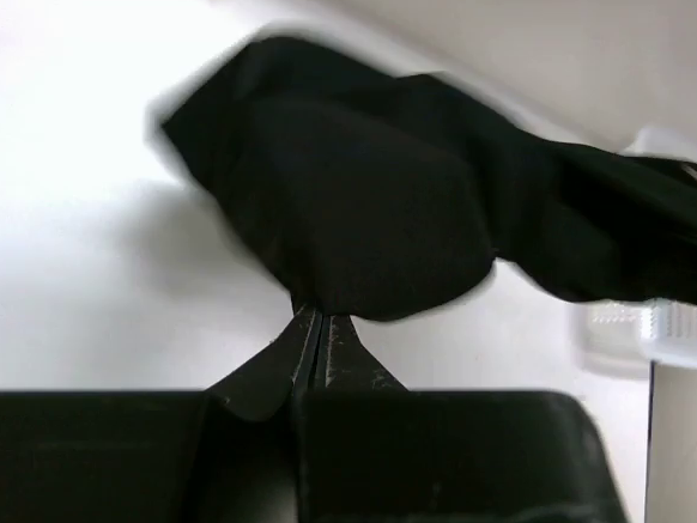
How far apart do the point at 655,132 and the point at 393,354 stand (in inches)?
20.84

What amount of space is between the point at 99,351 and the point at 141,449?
0.464 meters

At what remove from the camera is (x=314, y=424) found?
37 mm

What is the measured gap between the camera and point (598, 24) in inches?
21.37

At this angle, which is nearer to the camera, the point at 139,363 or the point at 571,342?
the point at 139,363

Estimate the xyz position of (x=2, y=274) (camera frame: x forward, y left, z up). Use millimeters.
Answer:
(406, 305, -12)

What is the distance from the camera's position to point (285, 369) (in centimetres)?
9.1

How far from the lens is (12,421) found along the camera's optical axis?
0.033 metres

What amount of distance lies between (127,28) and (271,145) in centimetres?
39.1

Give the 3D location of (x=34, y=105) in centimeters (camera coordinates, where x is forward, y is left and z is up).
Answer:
(43.0, 29.3, 14.5)

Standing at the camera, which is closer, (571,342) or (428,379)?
(428,379)

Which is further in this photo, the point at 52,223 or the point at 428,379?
the point at 428,379

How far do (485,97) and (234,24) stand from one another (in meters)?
0.369

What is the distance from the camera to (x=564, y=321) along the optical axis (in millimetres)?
724

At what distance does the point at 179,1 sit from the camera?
0.500 meters

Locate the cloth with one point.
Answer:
(363,210)

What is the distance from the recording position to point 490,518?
0.096ft

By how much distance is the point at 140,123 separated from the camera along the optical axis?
0.471 m
